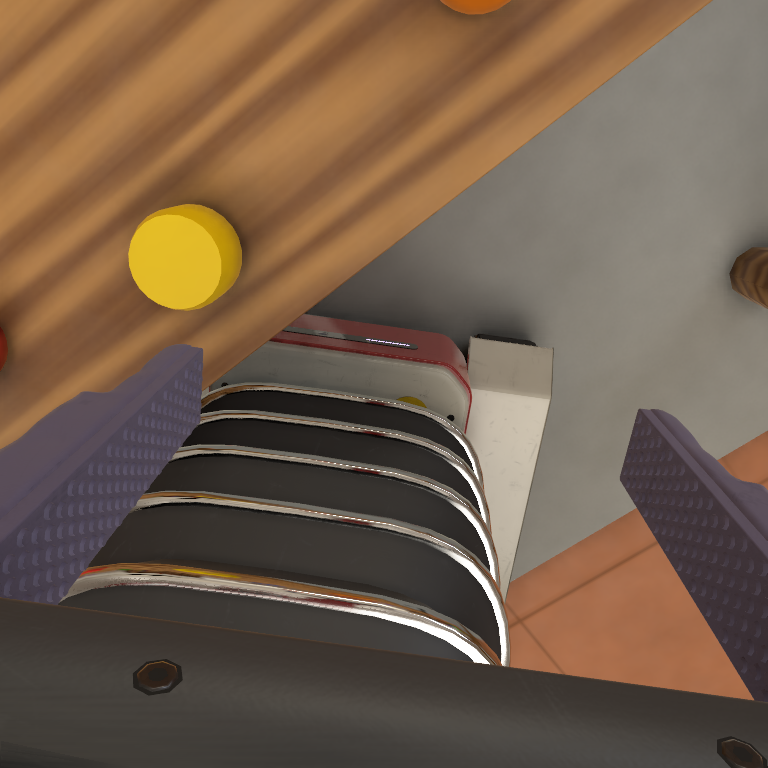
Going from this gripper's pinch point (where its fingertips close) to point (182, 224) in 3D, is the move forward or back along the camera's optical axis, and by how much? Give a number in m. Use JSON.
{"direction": "forward", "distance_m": 0.231}

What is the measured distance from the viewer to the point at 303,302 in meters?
0.506

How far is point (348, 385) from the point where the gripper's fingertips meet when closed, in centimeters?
56.5

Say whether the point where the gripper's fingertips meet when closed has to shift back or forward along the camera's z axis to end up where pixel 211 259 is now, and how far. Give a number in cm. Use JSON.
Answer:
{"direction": "forward", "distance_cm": 23.8}

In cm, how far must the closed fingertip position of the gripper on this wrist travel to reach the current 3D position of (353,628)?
25.9

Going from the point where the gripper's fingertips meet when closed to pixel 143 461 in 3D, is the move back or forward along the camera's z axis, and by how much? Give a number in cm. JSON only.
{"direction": "back", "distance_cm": 4.4}

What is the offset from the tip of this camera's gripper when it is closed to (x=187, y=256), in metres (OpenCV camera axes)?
(-0.136, -0.091, 0.238)

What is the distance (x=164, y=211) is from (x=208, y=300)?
0.062 metres

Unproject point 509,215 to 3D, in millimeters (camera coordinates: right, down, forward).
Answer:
(163, -219, 896)

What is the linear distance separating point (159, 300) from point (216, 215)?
70mm

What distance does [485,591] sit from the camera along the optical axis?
0.513 meters

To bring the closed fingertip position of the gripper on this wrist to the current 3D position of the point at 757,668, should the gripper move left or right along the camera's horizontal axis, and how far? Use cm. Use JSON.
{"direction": "right", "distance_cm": 5.9}

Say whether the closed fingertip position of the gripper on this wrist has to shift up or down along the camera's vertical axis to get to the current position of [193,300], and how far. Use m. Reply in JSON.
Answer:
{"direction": "up", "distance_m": 0.064}

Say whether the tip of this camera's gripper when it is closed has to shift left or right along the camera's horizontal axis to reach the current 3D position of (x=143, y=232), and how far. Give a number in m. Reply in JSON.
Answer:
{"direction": "left", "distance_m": 0.163}

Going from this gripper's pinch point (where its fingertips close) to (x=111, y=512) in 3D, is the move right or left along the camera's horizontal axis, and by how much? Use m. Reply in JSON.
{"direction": "left", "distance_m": 0.068}

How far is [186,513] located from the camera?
1.638ft

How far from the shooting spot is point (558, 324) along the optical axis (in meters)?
0.939

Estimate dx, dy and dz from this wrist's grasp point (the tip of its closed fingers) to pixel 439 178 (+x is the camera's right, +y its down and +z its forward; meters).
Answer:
(0.029, -0.150, 0.264)

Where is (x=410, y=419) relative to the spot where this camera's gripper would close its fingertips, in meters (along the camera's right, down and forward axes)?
(0.018, 0.028, 0.519)

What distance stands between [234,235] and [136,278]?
0.234 ft
